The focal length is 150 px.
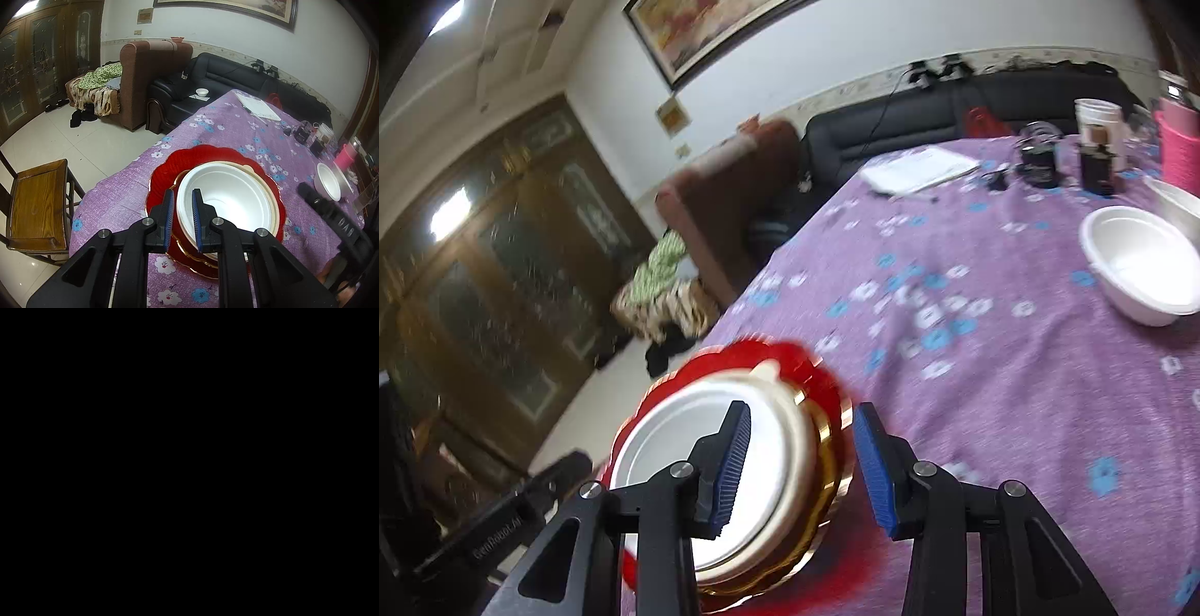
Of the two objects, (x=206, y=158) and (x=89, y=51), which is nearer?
(x=206, y=158)

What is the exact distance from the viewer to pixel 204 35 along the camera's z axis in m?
1.355

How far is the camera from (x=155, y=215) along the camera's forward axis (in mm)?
85

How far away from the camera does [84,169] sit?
1.040 metres

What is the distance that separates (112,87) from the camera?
1289mm

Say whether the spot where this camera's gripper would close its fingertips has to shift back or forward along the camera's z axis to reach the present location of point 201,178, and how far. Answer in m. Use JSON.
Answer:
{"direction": "forward", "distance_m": 0.051}

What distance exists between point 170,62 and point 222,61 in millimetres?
569

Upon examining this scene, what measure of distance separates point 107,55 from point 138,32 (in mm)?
976

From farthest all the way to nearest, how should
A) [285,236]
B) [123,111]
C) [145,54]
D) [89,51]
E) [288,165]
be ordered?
[89,51]
[123,111]
[145,54]
[288,165]
[285,236]

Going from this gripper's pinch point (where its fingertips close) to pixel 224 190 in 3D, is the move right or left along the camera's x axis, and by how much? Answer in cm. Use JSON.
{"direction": "right", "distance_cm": 5.7}

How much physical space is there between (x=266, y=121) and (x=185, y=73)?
1302mm

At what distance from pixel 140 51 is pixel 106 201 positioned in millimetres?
1171

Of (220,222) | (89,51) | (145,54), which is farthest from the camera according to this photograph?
(89,51)

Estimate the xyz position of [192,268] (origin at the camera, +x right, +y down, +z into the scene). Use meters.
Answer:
(0.010, 0.109, 0.110)

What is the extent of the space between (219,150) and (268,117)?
1.398 ft

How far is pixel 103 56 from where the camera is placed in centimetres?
223.0

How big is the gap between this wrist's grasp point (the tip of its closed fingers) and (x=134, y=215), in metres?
0.088

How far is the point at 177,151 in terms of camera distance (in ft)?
0.720

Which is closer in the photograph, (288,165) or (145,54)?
(288,165)

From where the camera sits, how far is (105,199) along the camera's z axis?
0.182 metres

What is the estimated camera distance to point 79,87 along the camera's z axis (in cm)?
143.0

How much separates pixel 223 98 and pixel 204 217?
54.1 centimetres

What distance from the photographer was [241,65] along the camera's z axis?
1281mm

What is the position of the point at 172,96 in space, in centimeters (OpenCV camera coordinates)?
(-8.6, -51.1, 120.4)

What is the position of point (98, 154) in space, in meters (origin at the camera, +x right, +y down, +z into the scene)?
(-0.770, -0.005, 1.180)

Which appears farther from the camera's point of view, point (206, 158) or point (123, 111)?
point (123, 111)

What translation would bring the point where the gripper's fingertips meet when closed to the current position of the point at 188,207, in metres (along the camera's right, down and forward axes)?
(0.008, 0.020, 0.015)
